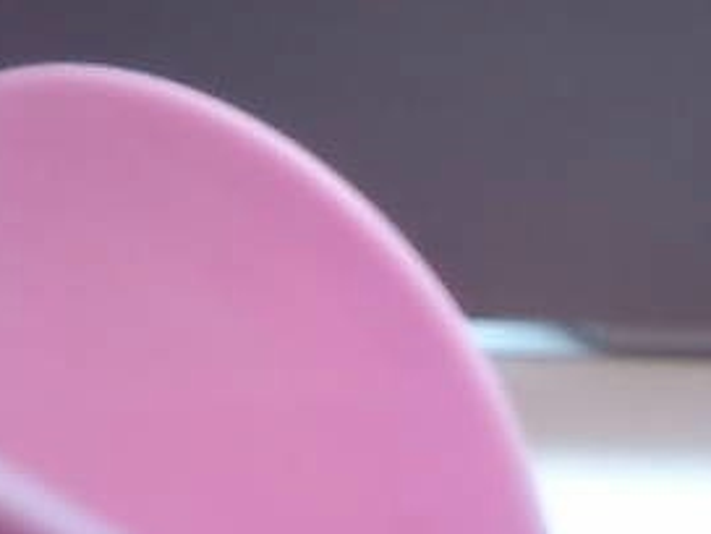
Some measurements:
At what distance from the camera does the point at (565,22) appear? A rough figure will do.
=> 520 millimetres
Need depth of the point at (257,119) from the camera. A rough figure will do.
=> 564 millimetres
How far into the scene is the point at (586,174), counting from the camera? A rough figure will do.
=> 546 millimetres
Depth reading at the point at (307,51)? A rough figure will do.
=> 547 millimetres
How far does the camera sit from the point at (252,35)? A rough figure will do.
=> 549 millimetres
